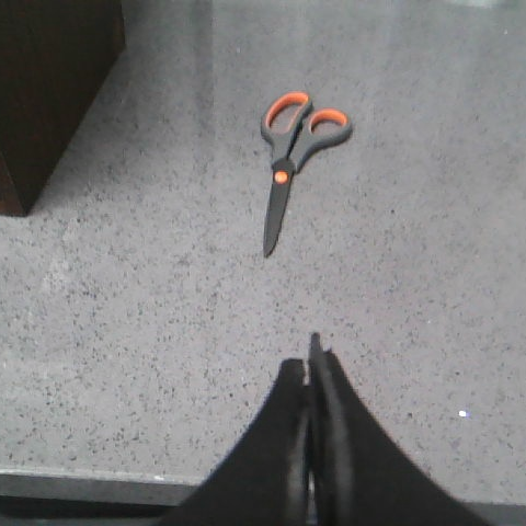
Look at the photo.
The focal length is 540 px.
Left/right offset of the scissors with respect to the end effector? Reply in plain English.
About 1.0 cm to the left, I think.
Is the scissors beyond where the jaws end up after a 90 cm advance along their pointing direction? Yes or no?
No.
